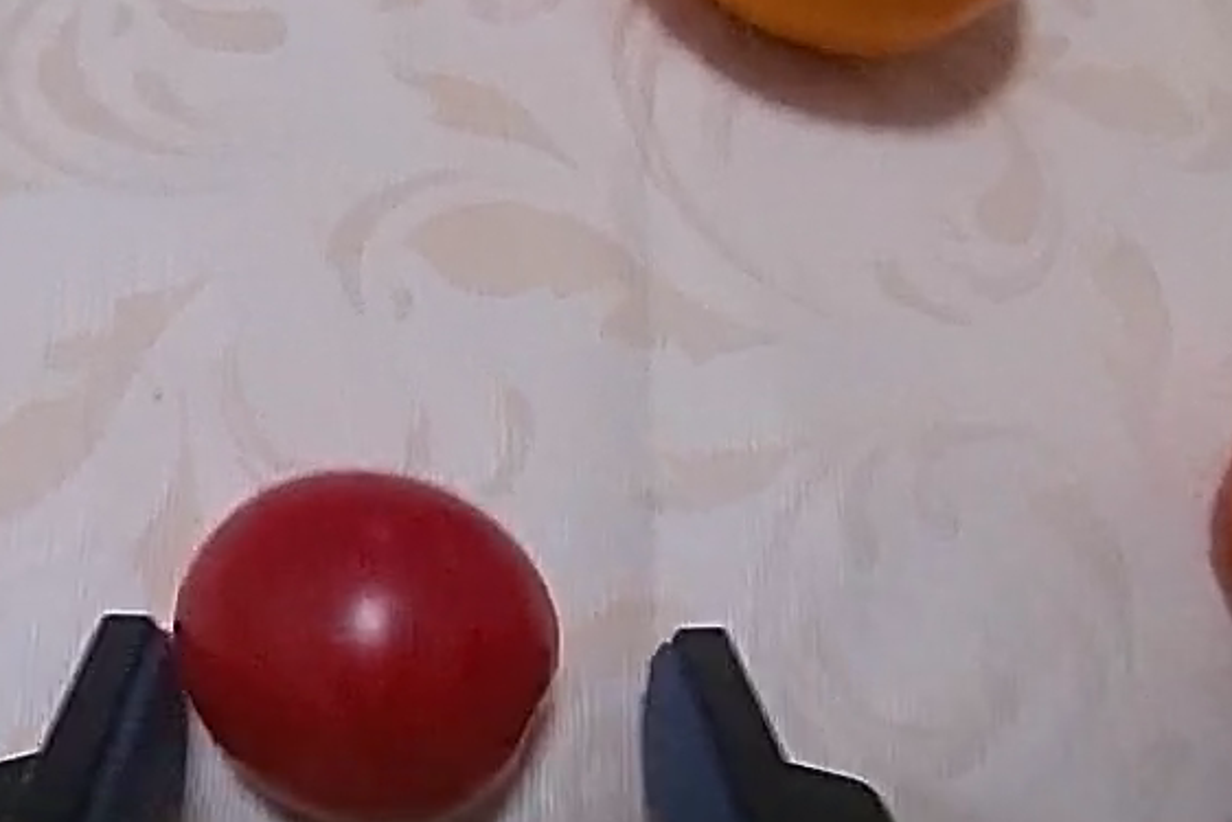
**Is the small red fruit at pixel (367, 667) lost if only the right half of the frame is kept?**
Yes.

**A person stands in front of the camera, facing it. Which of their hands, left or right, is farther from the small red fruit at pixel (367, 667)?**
Left.

